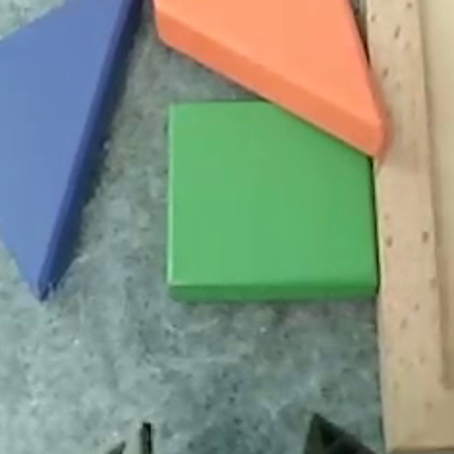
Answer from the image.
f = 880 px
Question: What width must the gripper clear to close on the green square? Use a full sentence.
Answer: The width of the green square is 3.4 centimeters.

